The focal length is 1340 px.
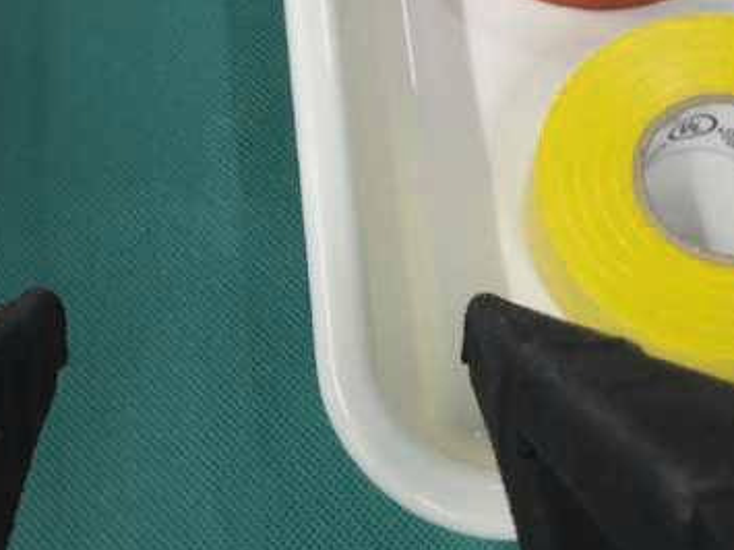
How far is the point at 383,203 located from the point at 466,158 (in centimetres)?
3.5

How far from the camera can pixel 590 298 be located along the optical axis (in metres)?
0.26

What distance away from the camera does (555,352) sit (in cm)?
12.6

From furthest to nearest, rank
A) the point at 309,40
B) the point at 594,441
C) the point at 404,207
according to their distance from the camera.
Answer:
the point at 404,207 → the point at 309,40 → the point at 594,441

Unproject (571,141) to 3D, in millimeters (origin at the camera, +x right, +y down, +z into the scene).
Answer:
(41, -27, 271)

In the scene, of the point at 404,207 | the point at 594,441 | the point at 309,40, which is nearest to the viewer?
the point at 594,441

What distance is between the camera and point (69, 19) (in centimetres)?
30.6

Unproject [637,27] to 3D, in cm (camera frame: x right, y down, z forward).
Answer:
(5.6, -5.1, 28.2)

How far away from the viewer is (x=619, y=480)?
0.11 m

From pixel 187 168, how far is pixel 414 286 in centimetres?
5.8

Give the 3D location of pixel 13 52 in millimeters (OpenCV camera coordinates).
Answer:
(-80, -51, 302)

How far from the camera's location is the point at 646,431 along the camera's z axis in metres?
0.10

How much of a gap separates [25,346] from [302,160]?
0.382 feet

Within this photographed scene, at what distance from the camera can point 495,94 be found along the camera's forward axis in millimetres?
298

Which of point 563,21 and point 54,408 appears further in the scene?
point 563,21

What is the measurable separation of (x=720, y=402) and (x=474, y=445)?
0.15 metres

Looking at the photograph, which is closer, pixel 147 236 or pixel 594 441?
pixel 594 441

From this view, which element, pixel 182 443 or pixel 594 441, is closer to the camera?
pixel 594 441

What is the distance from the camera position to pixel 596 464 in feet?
0.37

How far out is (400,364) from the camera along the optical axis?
24.7 centimetres

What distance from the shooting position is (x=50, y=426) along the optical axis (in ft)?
0.88

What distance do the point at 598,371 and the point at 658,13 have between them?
0.669ft

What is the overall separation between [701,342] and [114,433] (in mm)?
115
